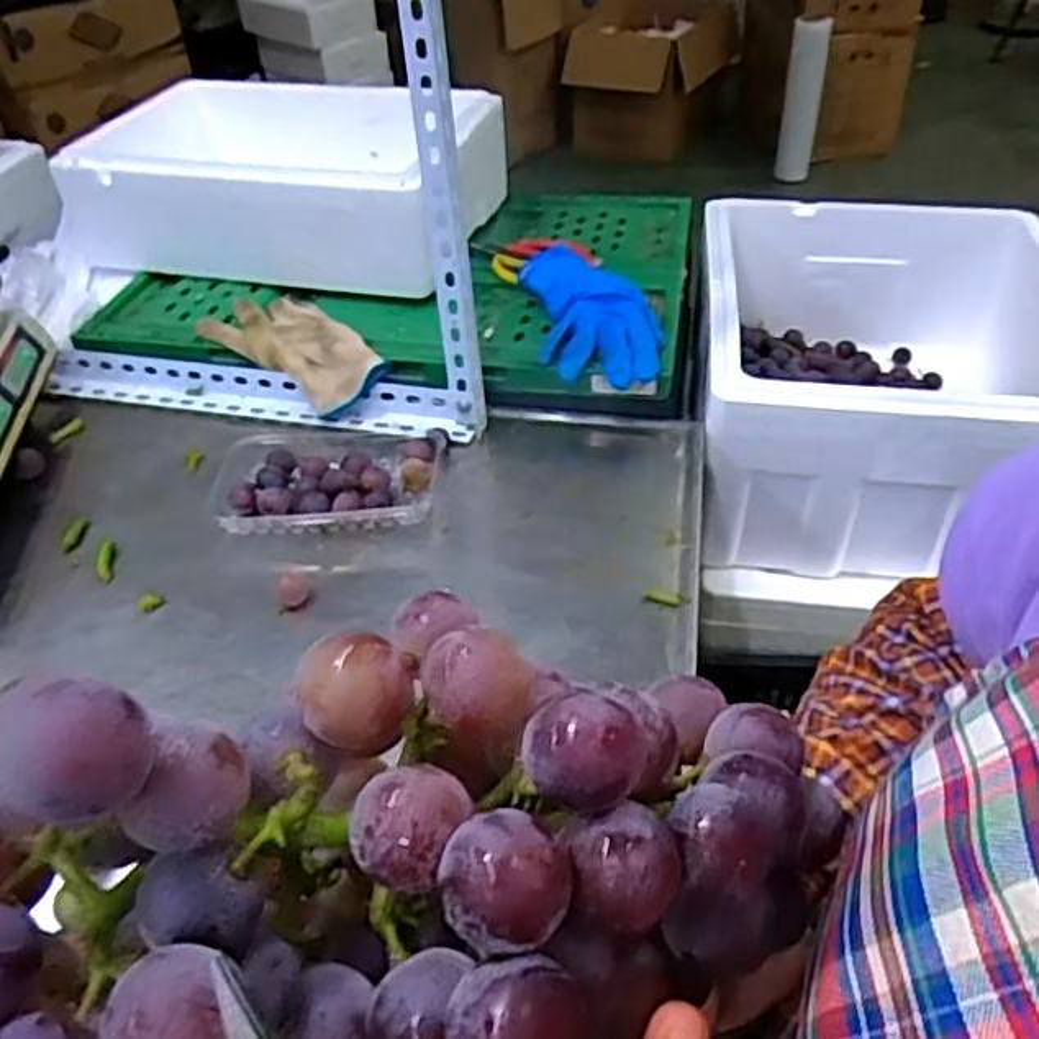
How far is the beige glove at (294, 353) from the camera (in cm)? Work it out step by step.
Endpoints: (235, 304), (363, 392)
Real span ≈ 15.0 cm
Apparent span = √((363 - 235)² + (392 - 304)²) = 155 px
Focal length ≈ 920 px
Distance from the camera = focal length · real span / apparent span = 920 · 15.0 / 155 = 89.0 cm
